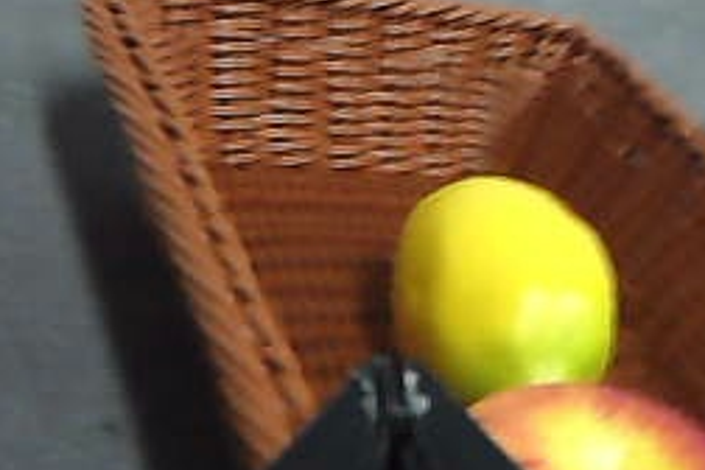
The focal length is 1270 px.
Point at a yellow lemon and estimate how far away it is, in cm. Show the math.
Location: (504, 283)
Endpoints: (393, 289), (616, 289)
Size in the image = 616 - 393 = 223 px
Actual size ~ 5.6 cm
Depth = focal length * actual size / size in the image = 1270 * 5.6 / 223 = 31.9 cm
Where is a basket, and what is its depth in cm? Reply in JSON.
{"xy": [320, 116], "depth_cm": 42.0}
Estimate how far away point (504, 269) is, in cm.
30.2
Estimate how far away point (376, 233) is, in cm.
39.7
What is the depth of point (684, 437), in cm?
24.2
